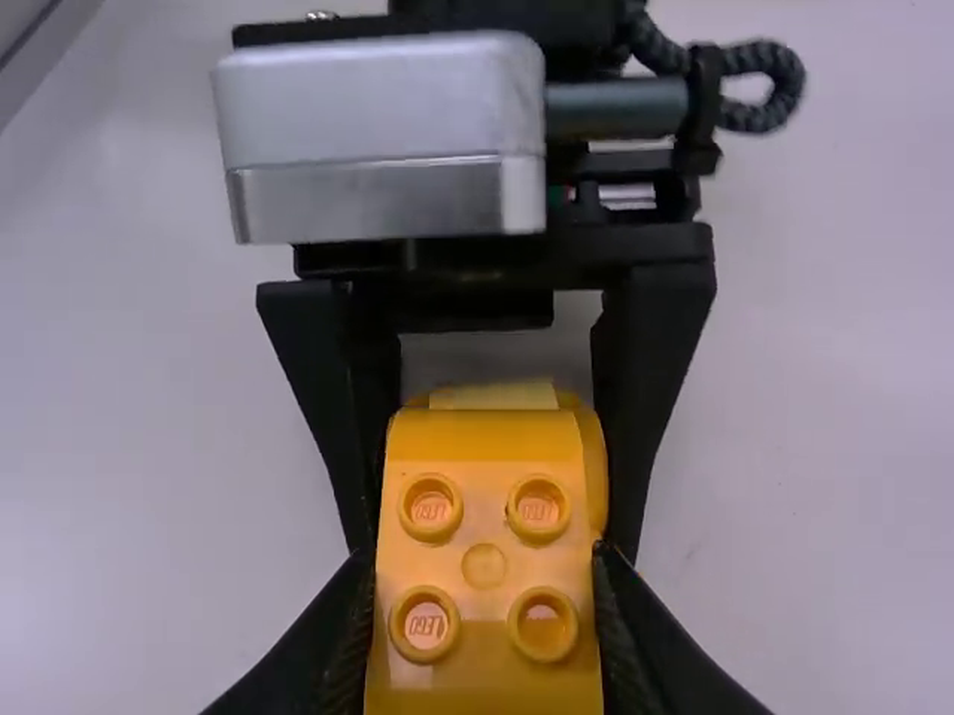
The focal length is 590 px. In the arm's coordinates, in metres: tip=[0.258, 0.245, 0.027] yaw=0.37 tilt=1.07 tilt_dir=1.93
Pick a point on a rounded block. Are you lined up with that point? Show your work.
Rounded block: at (488, 563)
Going straight down, the gripper lands at: (482, 578)
Gap right in the picture ~ 0.001 m
Gap up in the picture ~ 0.000 m
Picture right, in the arm's axes = (cos(yaw), sin(yaw)) = (cos(0.37), sin(0.37)) = (0.932, 0.362)
Picture up, in the arm's axes = (-sin(yaw), cos(yaw)) = (-0.362, 0.932)
Move = gap right * picture right + gap up * picture up = 0.001 * (0.932, 0.362) + 0.000 * (-0.362, 0.932) = (0.001, 0.000) m
Target = tip + move = (0.258, 0.245) + (0.001, 0.000) = (0.259, 0.245) m
Distance to move = sqrt(0.001**2 + 0.000**2) = 0.001 m
Lined up (within 0.02 m)? 0.001 < 0.02, so yes
